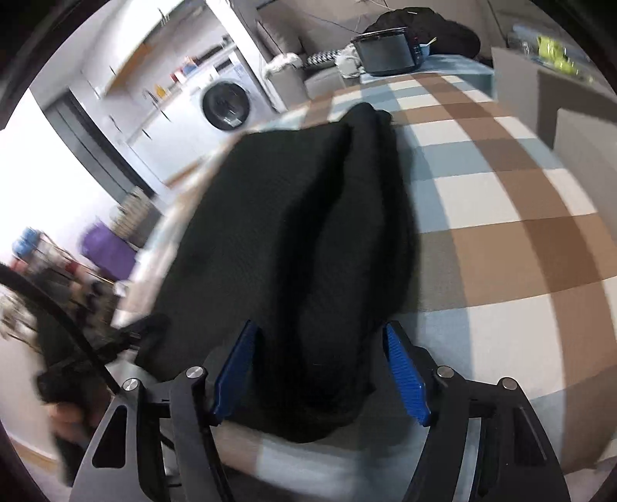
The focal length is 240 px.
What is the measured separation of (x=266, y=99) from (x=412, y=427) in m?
2.47

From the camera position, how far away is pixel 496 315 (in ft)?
0.38

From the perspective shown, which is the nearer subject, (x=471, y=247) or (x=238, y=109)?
(x=471, y=247)

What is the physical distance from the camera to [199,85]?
5.244ft

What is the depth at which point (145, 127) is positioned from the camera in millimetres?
1855

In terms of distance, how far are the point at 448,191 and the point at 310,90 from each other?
1918 millimetres

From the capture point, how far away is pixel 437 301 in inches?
5.62

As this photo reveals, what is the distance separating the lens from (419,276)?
0.16 metres

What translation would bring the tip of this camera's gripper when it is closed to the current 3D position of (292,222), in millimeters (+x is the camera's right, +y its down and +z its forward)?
(-19, -66, 32)

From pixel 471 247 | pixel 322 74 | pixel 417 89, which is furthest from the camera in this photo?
pixel 322 74

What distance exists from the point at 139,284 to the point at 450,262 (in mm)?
474

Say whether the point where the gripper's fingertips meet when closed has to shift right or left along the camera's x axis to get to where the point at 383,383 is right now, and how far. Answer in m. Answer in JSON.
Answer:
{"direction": "right", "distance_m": 0.038}

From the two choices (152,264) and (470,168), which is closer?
(470,168)

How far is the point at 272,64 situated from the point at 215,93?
65.7 cm

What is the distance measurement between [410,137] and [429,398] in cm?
29.8

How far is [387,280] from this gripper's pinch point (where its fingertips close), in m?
0.05

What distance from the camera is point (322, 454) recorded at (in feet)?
0.37

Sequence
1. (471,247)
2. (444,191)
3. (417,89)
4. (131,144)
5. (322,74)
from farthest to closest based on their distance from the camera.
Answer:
(131,144), (322,74), (417,89), (444,191), (471,247)

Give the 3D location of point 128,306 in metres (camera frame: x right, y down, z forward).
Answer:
(-0.353, 0.075, 0.330)

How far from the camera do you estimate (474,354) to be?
11.1 cm

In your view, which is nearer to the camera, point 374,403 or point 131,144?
point 374,403

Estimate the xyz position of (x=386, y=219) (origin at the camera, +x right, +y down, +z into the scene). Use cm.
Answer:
(4.5, -3.1, 15.0)

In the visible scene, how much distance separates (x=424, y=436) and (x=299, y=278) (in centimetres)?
12.2

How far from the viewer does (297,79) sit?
147.8 centimetres

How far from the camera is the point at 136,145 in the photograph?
2.02m

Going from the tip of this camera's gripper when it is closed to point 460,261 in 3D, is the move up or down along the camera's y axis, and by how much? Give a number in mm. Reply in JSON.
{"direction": "up", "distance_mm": 40}

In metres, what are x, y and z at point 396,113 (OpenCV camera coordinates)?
(0.128, -0.250, 0.317)
